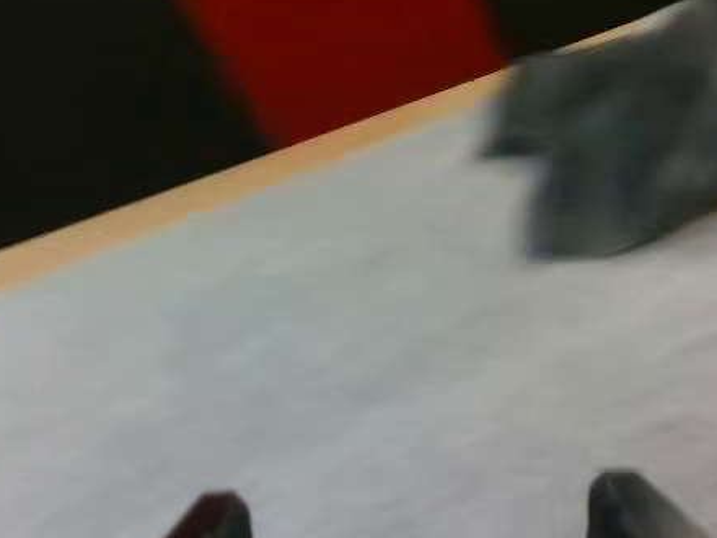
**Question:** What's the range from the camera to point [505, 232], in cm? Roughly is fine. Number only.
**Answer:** 61

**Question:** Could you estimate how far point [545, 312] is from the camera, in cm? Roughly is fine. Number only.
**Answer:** 56

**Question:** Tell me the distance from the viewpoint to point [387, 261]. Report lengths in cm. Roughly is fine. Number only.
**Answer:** 59

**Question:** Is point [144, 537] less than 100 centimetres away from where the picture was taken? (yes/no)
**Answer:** Yes.

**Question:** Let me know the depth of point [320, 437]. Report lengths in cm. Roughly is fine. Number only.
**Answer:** 51

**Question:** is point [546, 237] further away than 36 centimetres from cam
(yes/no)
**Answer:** Yes.

